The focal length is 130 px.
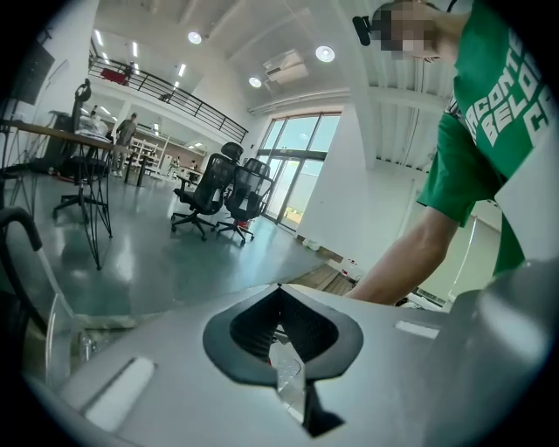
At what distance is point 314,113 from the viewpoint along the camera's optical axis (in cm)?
408.9

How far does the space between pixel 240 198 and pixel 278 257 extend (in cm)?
100.9

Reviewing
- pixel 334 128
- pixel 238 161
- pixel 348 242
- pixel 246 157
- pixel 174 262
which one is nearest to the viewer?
pixel 174 262

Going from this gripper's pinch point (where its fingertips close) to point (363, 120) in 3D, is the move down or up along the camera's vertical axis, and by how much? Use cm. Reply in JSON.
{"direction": "up", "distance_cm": 152.6}

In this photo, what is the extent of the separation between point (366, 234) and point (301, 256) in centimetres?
162.5

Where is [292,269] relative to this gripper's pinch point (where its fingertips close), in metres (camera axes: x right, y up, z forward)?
(0.167, -0.604, 1.603)

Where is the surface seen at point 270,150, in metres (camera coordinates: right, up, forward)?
(-0.373, 2.981, 5.221)

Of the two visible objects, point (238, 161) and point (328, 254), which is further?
point (328, 254)

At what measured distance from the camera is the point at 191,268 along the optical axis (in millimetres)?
951

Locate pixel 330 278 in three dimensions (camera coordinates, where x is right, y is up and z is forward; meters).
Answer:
(0.880, -0.986, 2.075)

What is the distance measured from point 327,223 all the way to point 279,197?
6.861 feet

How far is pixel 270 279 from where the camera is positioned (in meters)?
1.28

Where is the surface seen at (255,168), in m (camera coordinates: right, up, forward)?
(-0.285, 0.635, 1.517)

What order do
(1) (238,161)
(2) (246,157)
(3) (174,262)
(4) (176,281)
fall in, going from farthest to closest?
(2) (246,157) → (1) (238,161) → (3) (174,262) → (4) (176,281)

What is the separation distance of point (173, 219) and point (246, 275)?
1.34m

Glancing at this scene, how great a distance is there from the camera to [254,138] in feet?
18.55

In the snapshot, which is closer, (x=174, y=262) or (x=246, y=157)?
(x=174, y=262)

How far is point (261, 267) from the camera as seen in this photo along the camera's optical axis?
146.6 centimetres

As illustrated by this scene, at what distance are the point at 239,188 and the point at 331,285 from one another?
6.865ft

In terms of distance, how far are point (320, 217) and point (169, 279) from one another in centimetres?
328.5

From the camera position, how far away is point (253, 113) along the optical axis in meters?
5.74

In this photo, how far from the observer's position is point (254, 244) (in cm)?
208.1

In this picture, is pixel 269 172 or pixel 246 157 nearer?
pixel 269 172

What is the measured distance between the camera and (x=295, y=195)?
4.31 m

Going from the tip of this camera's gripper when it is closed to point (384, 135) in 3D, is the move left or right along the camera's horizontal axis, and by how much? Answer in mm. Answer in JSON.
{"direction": "right", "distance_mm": 1862}

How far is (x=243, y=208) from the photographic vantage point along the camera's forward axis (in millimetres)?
1717

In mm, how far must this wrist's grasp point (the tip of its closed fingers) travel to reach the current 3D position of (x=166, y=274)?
1093
